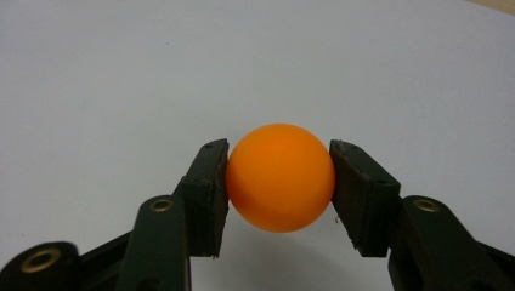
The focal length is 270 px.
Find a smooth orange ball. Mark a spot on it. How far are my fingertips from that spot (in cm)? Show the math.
Where the fingertips would meet: pixel (277, 160), depth ≈ 11.2 cm
Smooth orange ball: pixel (279, 175), depth ≈ 7.7 cm
Ahead = object depth - fingertip depth = 7.7 - 11.2 = -3.5 cm
Right of the fingertips ≈ -0.2 cm
Down from the fingertips ≈ 0.2 cm
Distance = sqrt(ahead^2 + right^2 + down^2) = sqrt((-3.5)^2 + (-0.2)^2 + 0.2^2) = 3.5 cm
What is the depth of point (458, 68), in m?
0.222
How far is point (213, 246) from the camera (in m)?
0.072
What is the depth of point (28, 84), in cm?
19.3
